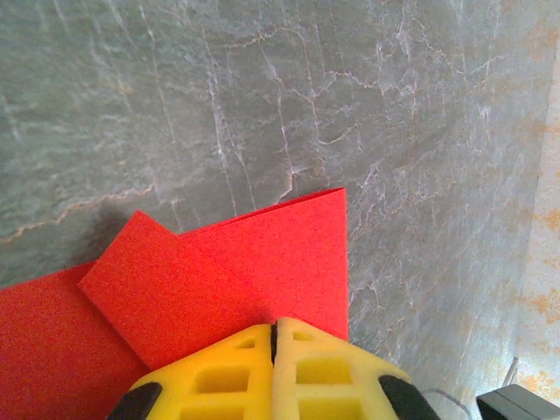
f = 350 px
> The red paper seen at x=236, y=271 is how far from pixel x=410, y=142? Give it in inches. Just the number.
4
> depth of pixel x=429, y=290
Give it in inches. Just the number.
8
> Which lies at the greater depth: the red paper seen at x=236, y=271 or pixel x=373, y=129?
pixel x=373, y=129
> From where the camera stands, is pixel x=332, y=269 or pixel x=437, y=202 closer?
pixel x=332, y=269
